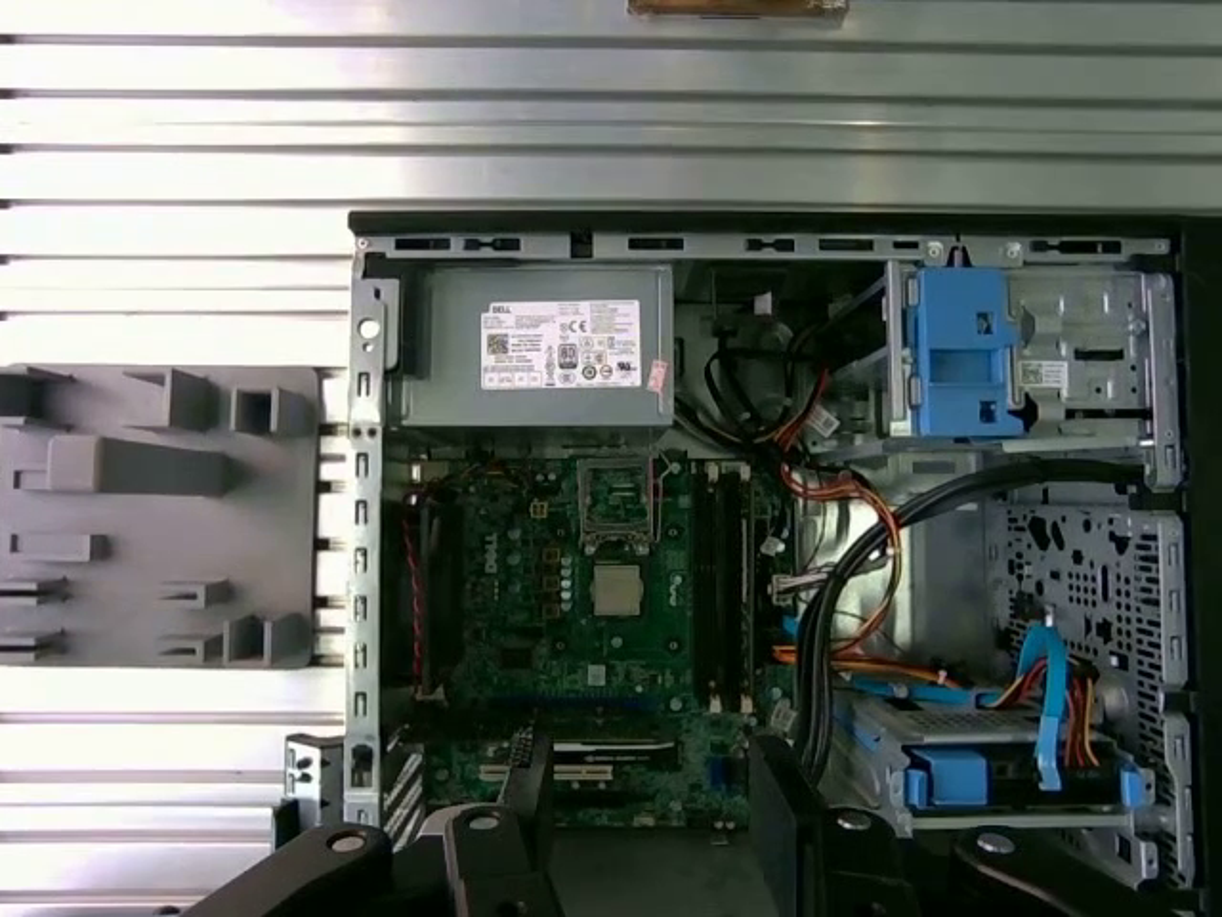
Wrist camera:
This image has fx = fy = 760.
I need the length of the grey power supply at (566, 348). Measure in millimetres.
About 122 mm.
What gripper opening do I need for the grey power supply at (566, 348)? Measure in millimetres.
About 79 mm.
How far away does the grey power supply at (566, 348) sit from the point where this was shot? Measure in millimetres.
About 370 mm.
